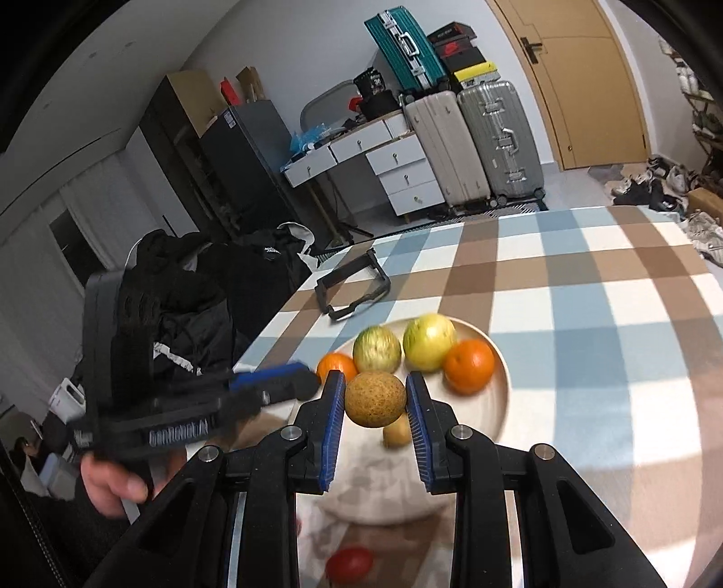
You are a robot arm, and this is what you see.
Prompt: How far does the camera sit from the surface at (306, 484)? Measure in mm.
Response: 62

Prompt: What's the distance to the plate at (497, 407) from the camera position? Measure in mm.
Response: 181

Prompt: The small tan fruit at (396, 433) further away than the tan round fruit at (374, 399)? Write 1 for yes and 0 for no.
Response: 1

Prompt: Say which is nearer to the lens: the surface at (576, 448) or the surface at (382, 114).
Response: surface at (576, 448)

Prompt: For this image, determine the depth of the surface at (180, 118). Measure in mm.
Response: 1625

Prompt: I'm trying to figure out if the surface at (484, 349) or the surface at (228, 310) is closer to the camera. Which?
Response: surface at (484, 349)

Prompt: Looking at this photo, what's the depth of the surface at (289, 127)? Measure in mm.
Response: 1984

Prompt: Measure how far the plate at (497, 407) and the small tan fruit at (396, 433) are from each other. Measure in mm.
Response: 77

